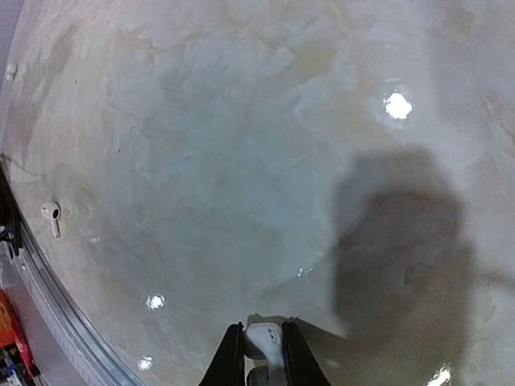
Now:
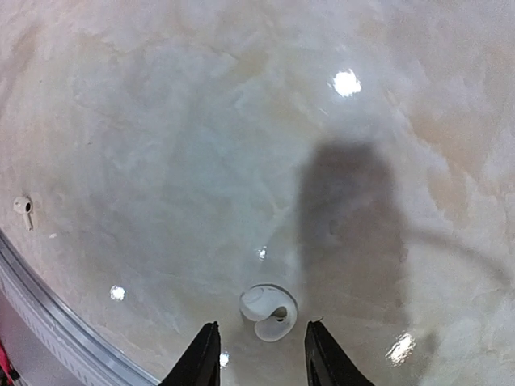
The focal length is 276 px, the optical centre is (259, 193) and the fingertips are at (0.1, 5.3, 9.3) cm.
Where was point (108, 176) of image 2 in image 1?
[137, 190]
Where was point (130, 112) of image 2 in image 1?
[165, 116]
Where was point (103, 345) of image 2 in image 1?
[118, 364]
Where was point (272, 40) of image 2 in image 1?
[340, 31]
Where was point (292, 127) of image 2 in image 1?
[365, 141]
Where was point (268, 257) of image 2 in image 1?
[318, 306]
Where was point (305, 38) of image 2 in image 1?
[381, 29]
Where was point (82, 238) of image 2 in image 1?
[107, 254]
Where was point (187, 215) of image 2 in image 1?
[226, 246]
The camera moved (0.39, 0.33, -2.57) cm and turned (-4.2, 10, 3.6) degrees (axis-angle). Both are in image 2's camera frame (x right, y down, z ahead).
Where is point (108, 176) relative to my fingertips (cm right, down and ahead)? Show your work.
In image 1: (137, 190)
Lens distortion: too large to triangulate
Depth by eye ≈ 14.0 cm
Right of the camera ≈ -8.5 cm
Down from the camera ≈ -0.9 cm
Offset = (right, down, depth) - fingertips = (-8.5, -0.9, 14.0) - (0.1, 5.3, 9.3) = (-8.6, -6.2, 4.7) cm
Would the fingertips close on that exact spot? no
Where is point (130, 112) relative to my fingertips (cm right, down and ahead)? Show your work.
In image 1: (165, 116)
Lens distortion: too large to triangulate
Depth by eye ≈ 12.8 cm
Right of the camera ≈ -6.6 cm
Down from the camera ≈ -4.2 cm
Offset = (right, down, depth) - fingertips = (-6.6, -4.2, 12.8) - (0.1, 5.3, 9.3) = (-6.7, -9.5, 3.5) cm
Would the fingertips close on that exact spot? no
